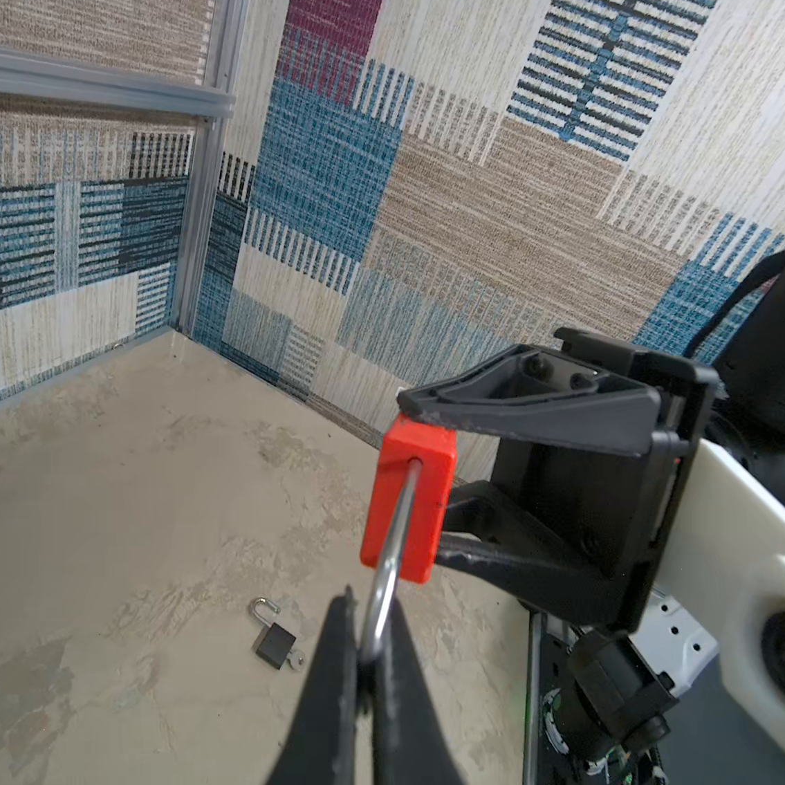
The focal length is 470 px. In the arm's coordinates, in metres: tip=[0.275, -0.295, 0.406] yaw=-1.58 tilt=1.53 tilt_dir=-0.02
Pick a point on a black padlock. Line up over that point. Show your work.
Black padlock: at (274, 646)
Where the gripper would land: below the picture
Gap right in the picture: about 0.023 m
Gap up in the picture: about 0.220 m
Picture right, in the arm's axes = (cos(yaw), sin(yaw)) = (cos(-1.58), sin(-1.58)) = (-0.009, -1.000)
Picture up, in the arm's axes = (-sin(yaw), cos(yaw)) = (1.000, -0.009)
Move = gap right * picture right + gap up * picture up = 0.023 * (-0.009, -1.000) + 0.220 * (1.000, -0.009) = (0.220, -0.025) m
Target = tip + move = (0.275, -0.295) + (0.220, -0.025) = (0.495, -0.320) m
Distance to move = sqrt(0.220^2 + (-0.025)^2) = 0.221 m
Already lined up (within 0.02 m)? 0.221 >= 0.02, so no
